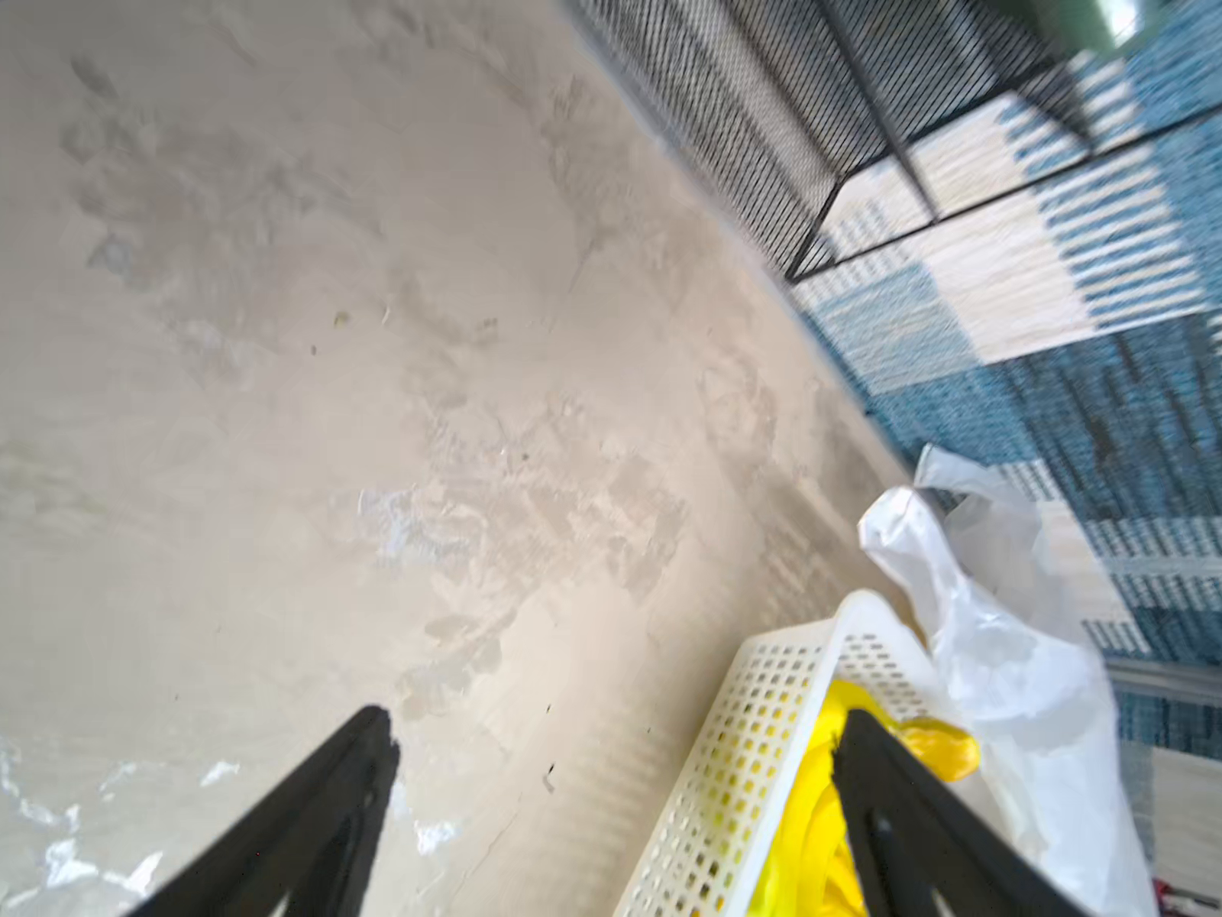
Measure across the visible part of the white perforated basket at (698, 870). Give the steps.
Actual span ≈ 23.5 cm
Edge pixels: (629, 882), (908, 628)
Span in pixels = √((908 − 629)² + (882 − 628)²) = 377 px
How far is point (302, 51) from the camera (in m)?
0.28
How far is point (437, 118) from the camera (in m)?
0.32
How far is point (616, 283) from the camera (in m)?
0.39
